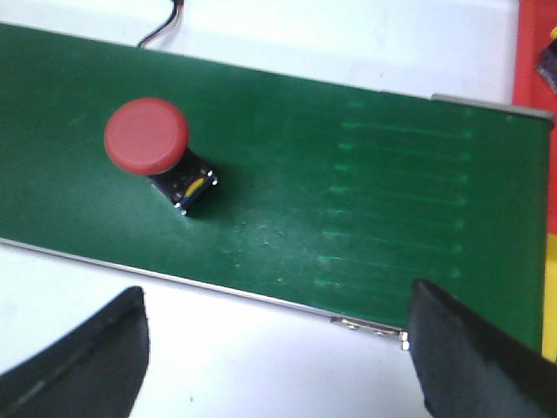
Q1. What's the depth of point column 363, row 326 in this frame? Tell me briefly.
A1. The estimated depth of point column 363, row 326 from the camera is 24.4 centimeters.

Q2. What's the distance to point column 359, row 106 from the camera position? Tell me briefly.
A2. In this image, the depth of point column 359, row 106 is roughly 27.7 centimeters.

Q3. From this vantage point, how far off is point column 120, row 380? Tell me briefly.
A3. Point column 120, row 380 appears at a camera distance of 9.4 centimeters.

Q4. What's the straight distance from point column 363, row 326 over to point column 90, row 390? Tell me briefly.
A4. Point column 363, row 326 and point column 90, row 390 are 18.7 centimeters apart.

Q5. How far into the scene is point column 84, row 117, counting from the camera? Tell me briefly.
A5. Looking through the camera, point column 84, row 117 is about 27.9 centimeters away.

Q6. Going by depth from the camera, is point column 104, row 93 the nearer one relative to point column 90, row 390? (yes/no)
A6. No

